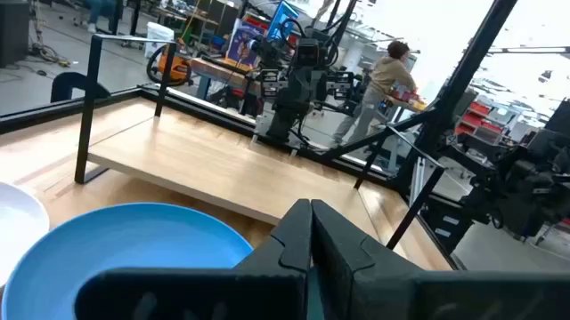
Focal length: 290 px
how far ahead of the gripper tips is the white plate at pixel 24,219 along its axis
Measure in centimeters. 14.7 centimeters
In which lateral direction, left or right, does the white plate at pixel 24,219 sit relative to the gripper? left
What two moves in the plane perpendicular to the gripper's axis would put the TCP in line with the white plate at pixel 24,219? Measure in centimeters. left: 26.9 centimeters; down: 9.3 centimeters
